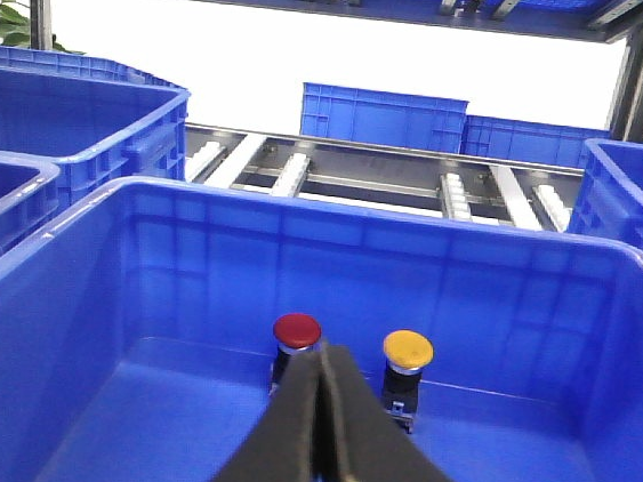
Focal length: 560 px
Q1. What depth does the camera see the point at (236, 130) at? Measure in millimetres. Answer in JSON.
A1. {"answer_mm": 996}

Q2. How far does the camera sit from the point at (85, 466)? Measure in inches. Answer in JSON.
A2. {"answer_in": 15.4}

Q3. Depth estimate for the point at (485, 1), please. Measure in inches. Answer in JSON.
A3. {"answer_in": 53.6}

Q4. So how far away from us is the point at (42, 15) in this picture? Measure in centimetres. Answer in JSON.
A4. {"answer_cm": 152.9}

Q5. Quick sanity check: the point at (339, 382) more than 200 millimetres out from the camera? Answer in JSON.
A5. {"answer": false}

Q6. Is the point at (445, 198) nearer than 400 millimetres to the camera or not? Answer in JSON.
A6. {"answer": false}

